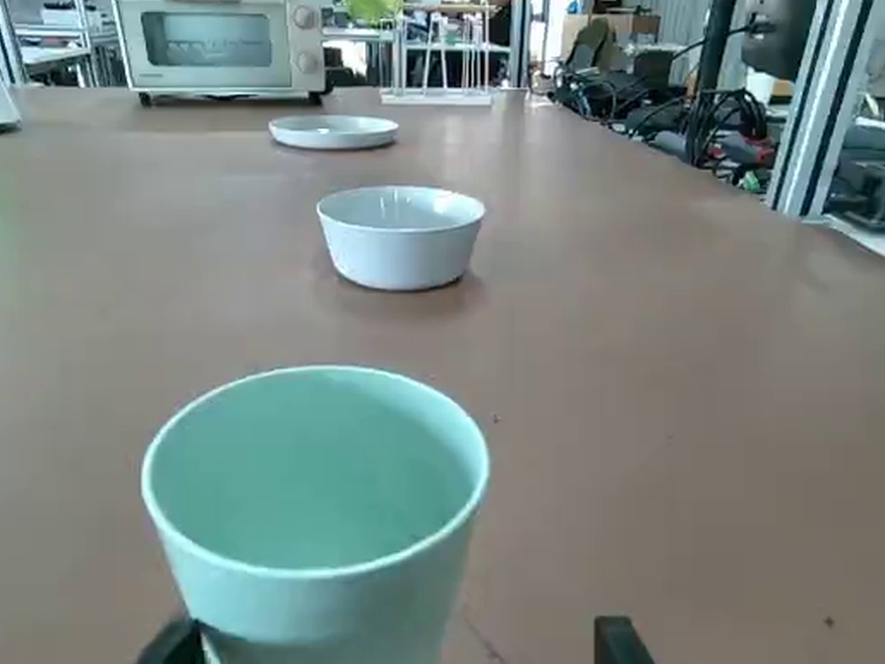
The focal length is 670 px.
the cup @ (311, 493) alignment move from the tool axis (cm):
left by 2.9 / up by 2.2
